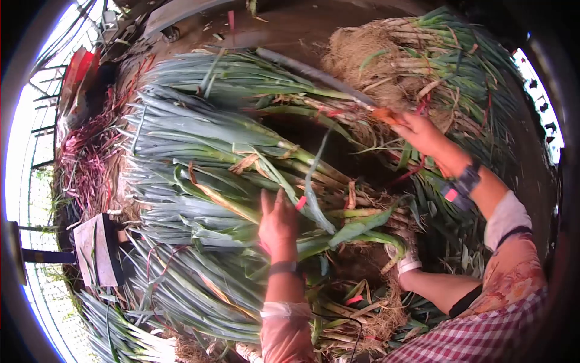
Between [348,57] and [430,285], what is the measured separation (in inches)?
31.42

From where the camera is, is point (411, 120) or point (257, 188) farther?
point (257, 188)

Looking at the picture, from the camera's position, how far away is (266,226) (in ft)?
1.249

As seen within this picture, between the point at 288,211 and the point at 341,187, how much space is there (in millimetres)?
135

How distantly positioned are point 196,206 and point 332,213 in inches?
13.40

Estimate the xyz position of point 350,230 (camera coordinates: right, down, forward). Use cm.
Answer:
(12.9, 8.8, 38.0)

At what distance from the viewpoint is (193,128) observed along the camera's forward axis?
16.18 inches

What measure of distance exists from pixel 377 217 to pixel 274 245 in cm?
23.1

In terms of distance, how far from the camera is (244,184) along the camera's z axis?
0.433 metres

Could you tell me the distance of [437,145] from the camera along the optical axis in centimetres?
25.2

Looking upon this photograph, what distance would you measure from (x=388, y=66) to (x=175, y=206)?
76.0 centimetres

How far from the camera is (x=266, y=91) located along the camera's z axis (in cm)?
47.8

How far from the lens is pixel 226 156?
42.7 centimetres

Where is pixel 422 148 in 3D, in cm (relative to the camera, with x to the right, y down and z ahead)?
(24.3, -7.4, 27.4)

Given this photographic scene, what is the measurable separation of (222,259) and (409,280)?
0.569 m

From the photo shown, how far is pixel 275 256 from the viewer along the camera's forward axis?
0.371 meters

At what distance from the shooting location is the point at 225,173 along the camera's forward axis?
16.39 inches

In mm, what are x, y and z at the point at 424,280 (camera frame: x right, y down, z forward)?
(408, 277, 404)

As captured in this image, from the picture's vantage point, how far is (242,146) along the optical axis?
411 mm
